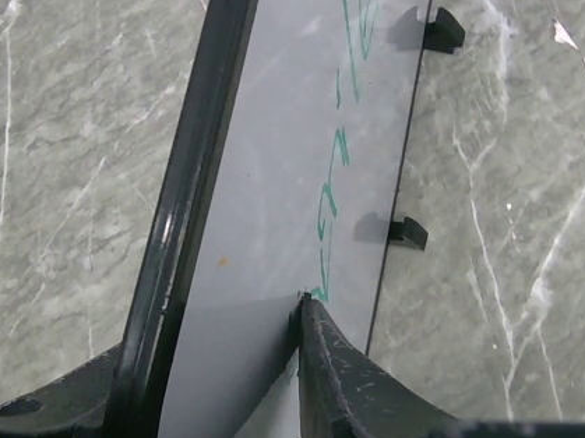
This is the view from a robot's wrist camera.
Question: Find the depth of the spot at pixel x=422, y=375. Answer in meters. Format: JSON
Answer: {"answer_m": 0.357}

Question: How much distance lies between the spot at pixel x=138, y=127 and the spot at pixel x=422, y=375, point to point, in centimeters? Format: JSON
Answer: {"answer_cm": 27.6}

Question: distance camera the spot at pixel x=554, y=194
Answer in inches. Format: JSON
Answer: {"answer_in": 15.0}

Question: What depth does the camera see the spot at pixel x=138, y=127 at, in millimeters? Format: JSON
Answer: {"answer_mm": 422}

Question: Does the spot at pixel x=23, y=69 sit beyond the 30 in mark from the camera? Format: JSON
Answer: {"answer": false}

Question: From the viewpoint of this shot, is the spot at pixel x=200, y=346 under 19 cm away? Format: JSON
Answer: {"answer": true}

